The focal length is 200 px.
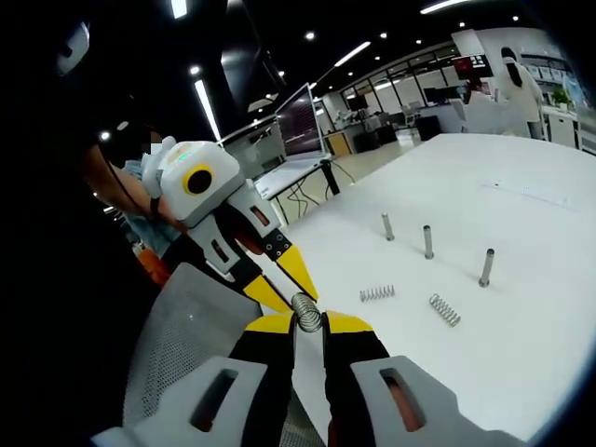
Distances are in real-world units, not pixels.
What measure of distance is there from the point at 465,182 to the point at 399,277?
35.6cm

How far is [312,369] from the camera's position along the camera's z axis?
0.669 ft

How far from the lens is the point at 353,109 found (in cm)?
457.2

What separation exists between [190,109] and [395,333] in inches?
194.69

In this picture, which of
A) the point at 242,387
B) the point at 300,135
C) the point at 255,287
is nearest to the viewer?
the point at 242,387

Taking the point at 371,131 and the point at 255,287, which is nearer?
the point at 255,287

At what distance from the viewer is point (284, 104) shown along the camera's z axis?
2.170ft

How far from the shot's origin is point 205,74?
95.66 inches

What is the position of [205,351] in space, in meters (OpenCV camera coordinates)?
(-0.134, 0.166, 0.201)

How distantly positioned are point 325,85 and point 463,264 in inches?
265.47

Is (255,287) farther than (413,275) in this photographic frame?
No

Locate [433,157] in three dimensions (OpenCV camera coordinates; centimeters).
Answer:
(48.8, -26.7, 60.6)

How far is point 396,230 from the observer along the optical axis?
0.372 m

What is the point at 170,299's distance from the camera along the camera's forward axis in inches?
8.76

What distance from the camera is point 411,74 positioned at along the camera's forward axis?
147.44 inches

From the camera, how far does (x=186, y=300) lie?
245 mm

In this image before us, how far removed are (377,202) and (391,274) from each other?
27.0 cm
